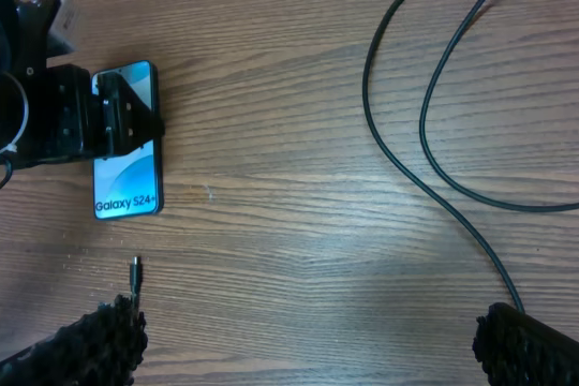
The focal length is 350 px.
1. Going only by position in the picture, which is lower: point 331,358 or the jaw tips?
In the picture, point 331,358 appears lower than the jaw tips.
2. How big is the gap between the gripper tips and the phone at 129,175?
The gap from the gripper tips to the phone at 129,175 is around 31.2 cm.
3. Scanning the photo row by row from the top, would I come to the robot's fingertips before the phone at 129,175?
No.
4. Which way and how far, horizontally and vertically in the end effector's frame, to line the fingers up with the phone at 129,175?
The sideways and vertical offset from the gripper's axis to the phone at 129,175 is 18.7 cm left and 5.6 cm down.
